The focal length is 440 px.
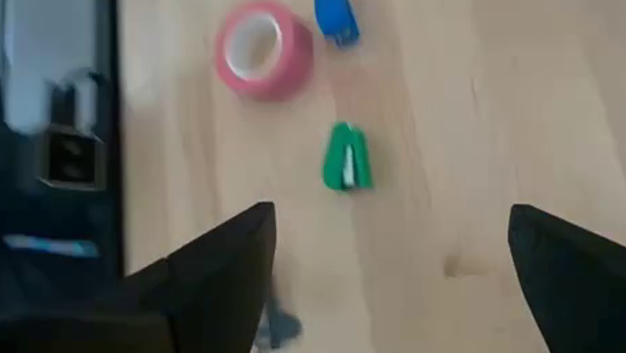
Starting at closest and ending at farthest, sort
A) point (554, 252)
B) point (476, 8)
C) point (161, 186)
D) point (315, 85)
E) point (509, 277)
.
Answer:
point (554, 252)
point (509, 277)
point (476, 8)
point (315, 85)
point (161, 186)

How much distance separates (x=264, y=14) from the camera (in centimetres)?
28.1

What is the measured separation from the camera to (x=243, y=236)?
3.42 inches

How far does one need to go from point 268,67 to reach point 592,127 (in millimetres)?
185

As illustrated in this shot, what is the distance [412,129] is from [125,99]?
24.7cm

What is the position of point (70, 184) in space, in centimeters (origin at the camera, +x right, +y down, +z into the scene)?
(-17.1, 0.5, 33.2)

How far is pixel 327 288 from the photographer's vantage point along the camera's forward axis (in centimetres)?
26.7

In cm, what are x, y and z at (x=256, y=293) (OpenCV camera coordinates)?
(-1.1, 2.4, 9.4)

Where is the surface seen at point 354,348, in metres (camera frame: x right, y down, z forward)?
(0.024, 0.096, 0.254)

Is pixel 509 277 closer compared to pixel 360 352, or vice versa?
pixel 509 277

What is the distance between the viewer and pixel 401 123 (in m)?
0.254

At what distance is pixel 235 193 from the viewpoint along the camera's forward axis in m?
0.308

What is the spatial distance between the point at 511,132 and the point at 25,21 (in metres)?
0.475

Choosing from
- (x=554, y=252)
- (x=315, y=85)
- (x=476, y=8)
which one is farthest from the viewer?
(x=315, y=85)

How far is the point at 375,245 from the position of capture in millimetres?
255

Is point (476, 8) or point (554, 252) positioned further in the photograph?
point (476, 8)

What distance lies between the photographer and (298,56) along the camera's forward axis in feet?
0.911

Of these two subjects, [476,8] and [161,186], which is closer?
[476,8]

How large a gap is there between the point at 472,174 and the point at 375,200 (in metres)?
0.057

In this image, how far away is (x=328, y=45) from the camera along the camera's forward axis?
0.285 m

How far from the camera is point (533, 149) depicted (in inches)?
8.56

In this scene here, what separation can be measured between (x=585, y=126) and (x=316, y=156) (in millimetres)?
152

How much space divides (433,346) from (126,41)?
1.102 feet
